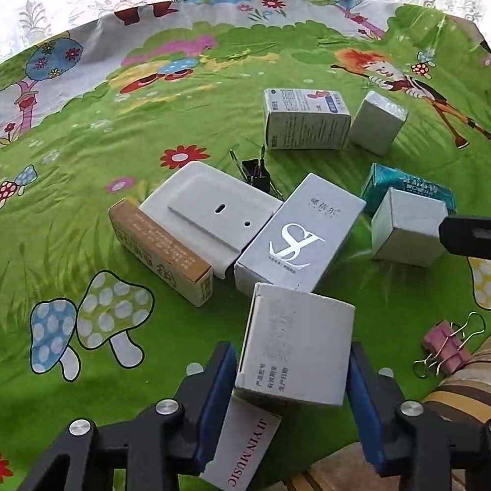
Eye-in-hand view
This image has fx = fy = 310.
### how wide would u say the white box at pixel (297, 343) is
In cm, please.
About 3.7 centimetres across.

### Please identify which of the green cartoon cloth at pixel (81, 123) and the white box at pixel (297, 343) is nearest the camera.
Looks like the white box.

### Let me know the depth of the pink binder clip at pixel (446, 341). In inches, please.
6.6 inches or so.

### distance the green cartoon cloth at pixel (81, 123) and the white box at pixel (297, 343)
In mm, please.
About 336 millimetres apart.

